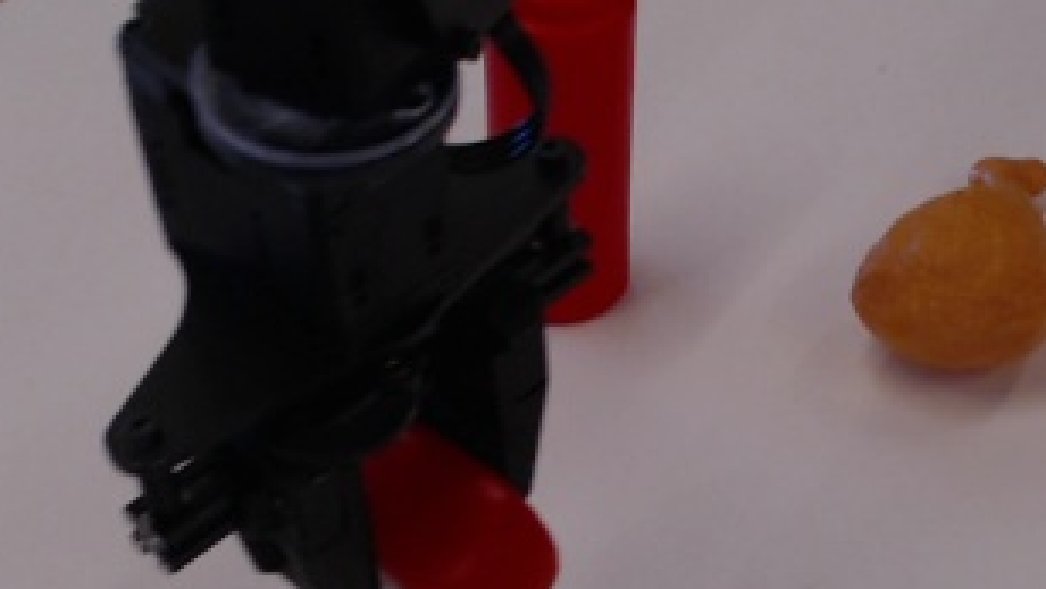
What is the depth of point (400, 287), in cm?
33.6
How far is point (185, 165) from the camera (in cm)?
33.1
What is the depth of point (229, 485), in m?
0.344
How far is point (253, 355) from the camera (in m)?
0.337
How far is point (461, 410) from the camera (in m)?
0.388
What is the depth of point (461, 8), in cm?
29.4
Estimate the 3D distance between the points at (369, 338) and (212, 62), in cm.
5.1
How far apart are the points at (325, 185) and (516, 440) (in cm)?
8.7
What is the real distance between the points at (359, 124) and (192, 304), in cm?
5.9
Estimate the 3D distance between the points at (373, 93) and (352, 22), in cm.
1.4
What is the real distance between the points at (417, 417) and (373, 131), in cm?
10.6
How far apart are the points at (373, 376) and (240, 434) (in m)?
0.036
